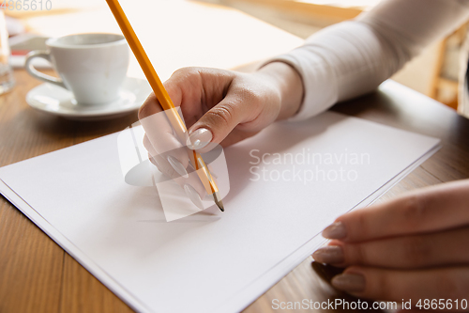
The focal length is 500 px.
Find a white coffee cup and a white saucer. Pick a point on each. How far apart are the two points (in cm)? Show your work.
White coffee cup: pixel (85, 65), depth ≈ 55.9 cm
White saucer: pixel (86, 112), depth ≈ 56.4 cm
Offset in the image plane ≈ 5.2 cm
Depth offset = 56.4 - 55.9 = 0.5 cm
Distance = √(offset in the image plane² + depth offset²) = √(5.2² + 0.5²) = 5.2 cm
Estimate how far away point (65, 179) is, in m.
0.457
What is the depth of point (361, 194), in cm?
43.2
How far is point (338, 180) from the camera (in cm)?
45.2
